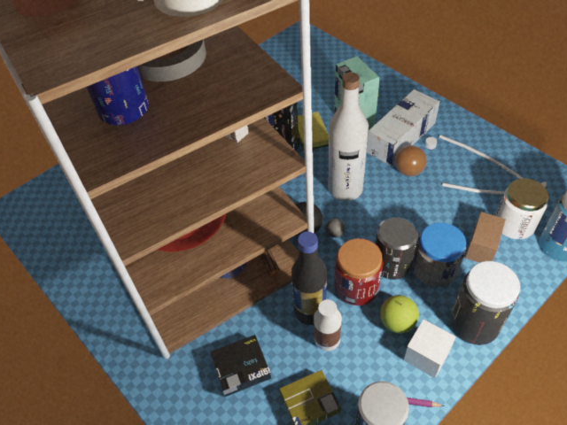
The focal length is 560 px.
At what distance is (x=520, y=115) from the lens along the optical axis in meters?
2.595

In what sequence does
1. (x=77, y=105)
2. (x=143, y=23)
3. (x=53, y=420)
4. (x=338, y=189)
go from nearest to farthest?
(x=143, y=23) < (x=77, y=105) < (x=338, y=189) < (x=53, y=420)

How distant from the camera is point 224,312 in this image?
1.043 meters

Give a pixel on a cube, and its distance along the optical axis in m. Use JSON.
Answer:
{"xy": [429, 348], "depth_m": 0.928}

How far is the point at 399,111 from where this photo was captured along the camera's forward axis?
127.6 centimetres

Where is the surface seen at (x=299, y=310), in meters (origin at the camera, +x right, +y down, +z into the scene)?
(0.028, 0.176, 1.003)

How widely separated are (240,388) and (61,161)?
0.525 meters

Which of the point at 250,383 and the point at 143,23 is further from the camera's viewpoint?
the point at 250,383

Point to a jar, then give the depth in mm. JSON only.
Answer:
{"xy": [438, 254], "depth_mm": 995}

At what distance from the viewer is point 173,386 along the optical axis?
0.973m

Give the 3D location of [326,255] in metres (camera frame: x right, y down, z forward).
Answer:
(0.087, 0.087, 1.125)

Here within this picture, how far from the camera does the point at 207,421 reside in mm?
933

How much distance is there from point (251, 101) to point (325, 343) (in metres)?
0.460

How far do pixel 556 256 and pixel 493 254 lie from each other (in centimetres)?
12.8

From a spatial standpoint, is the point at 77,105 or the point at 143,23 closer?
the point at 143,23

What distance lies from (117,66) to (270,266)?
58.5 centimetres

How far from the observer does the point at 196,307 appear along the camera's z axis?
105.3 centimetres

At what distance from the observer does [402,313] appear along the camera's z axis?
969 millimetres

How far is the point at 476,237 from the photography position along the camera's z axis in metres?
1.061
